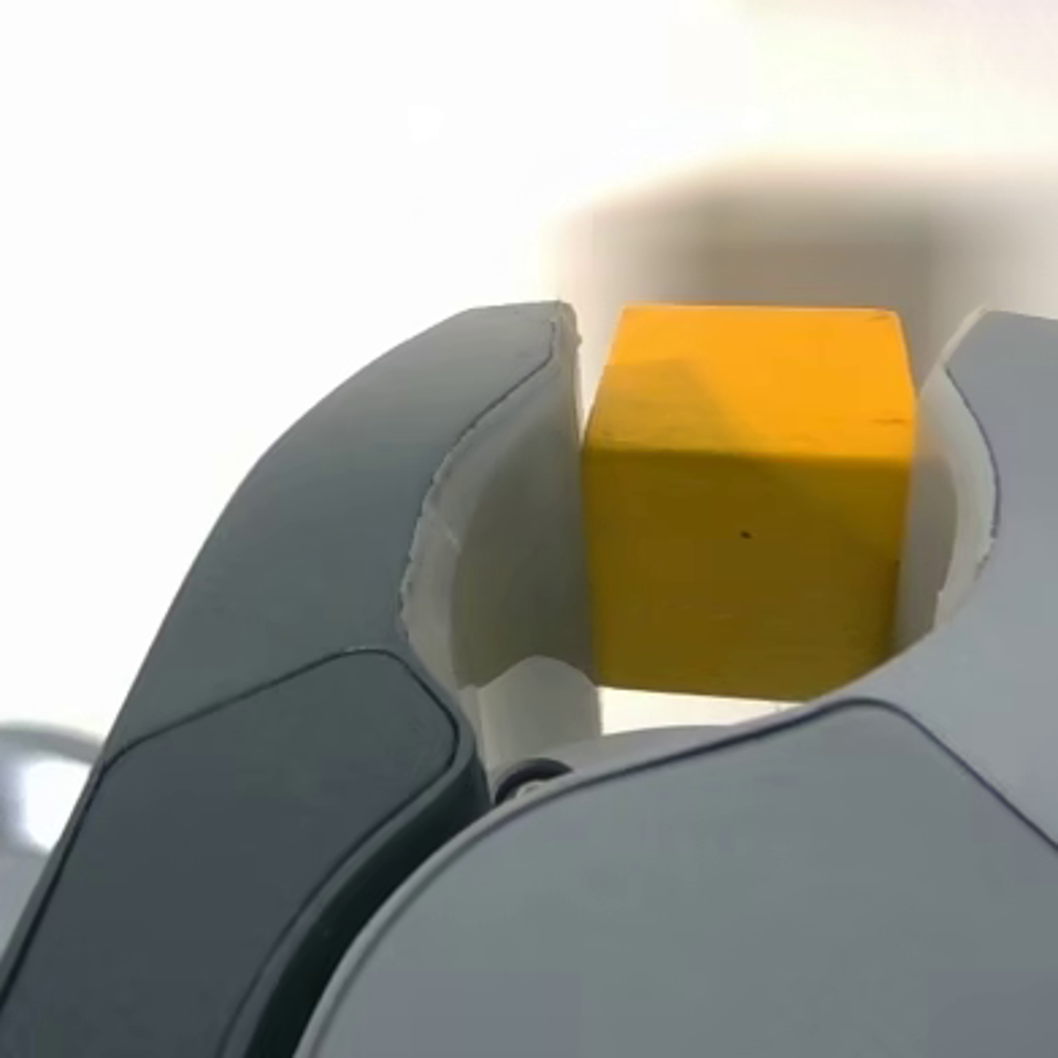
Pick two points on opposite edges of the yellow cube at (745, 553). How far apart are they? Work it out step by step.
True size ≈ 5.1 cm
Edges: (741, 695), (753, 306)
Size in pixels = √((753 - 741)² + (695 - 306)²) = 389 px
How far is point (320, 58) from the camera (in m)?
0.197
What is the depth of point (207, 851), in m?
0.065
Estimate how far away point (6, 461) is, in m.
0.262
